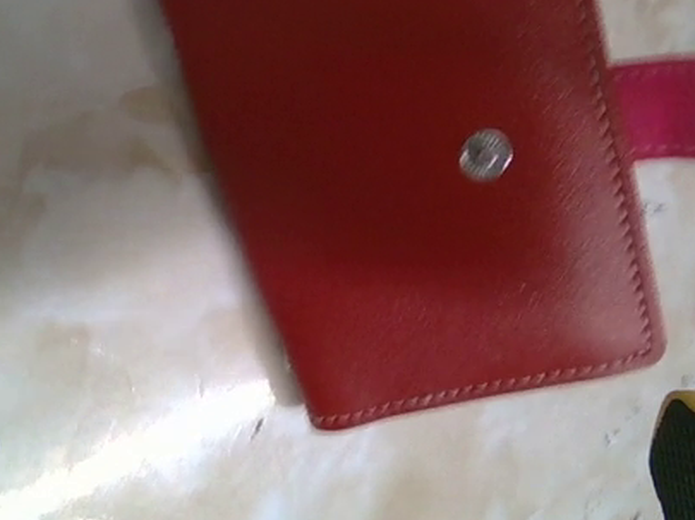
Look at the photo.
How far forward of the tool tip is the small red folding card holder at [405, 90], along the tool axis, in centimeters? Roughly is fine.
5
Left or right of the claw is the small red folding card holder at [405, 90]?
right
